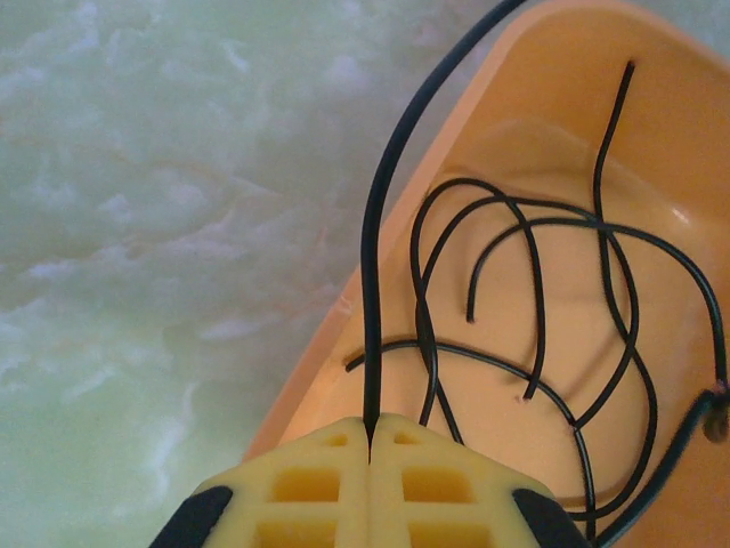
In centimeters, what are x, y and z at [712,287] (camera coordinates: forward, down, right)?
(21.0, 0.6, 16.4)

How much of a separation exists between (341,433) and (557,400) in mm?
136

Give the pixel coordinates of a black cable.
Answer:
[374,204]

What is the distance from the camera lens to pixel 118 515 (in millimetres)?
156

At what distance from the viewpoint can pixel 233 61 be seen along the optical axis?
202 millimetres

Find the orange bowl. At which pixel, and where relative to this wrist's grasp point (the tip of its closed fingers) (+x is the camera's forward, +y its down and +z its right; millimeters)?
(673,137), offset (96, -88, 132)

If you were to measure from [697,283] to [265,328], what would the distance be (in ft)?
0.652

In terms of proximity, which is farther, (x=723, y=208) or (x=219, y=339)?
(x=723, y=208)

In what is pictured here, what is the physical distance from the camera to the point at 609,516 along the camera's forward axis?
0.602ft

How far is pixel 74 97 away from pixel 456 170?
166 millimetres

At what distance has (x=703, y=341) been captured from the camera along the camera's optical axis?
0.661 ft

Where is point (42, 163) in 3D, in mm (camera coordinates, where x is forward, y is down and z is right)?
(178, -44, -129)

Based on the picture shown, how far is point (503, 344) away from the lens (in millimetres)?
191

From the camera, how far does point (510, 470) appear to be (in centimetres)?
6.9

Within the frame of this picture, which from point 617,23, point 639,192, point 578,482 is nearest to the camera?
point 617,23

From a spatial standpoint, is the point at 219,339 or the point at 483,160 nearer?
the point at 219,339

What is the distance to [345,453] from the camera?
0.074 m

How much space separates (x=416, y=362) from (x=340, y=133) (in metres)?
0.107

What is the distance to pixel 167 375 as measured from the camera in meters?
0.169
